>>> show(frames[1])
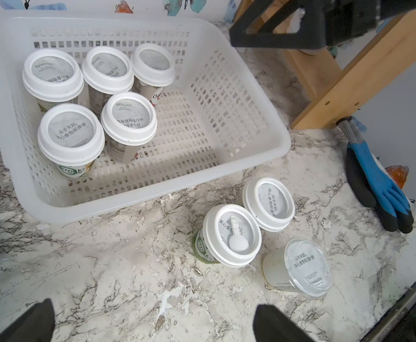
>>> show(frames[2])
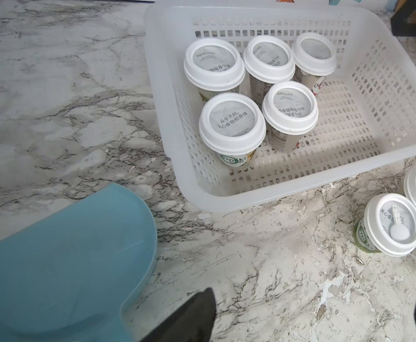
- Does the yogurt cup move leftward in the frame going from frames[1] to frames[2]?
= no
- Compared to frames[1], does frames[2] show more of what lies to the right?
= no
